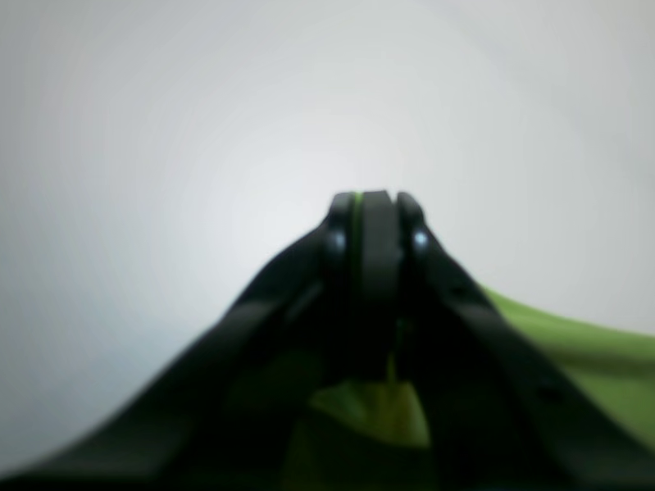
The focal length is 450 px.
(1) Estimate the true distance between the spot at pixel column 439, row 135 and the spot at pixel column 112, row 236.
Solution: 15.9 cm
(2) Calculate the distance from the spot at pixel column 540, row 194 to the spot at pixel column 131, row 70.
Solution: 21.0 cm
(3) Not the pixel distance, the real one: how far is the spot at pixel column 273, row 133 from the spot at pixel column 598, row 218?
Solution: 16.9 cm
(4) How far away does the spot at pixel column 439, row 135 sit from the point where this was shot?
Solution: 22.7 cm
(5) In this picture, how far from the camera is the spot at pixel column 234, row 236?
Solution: 19.2 cm
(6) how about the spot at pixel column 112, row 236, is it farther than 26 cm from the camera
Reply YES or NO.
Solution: NO
